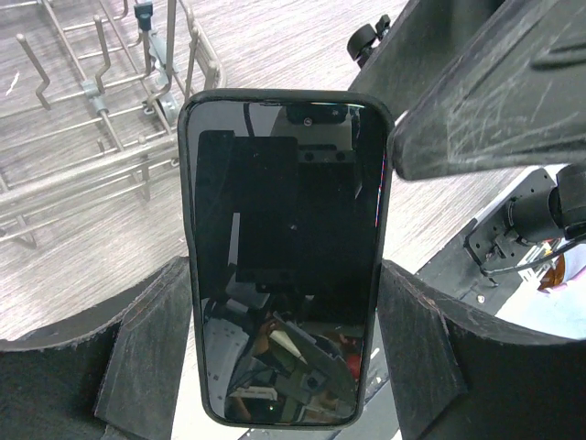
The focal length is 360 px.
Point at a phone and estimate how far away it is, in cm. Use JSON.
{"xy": [286, 174], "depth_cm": 12.8}
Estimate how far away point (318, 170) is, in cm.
12.8
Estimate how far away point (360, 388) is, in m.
0.15
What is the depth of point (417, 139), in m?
0.08
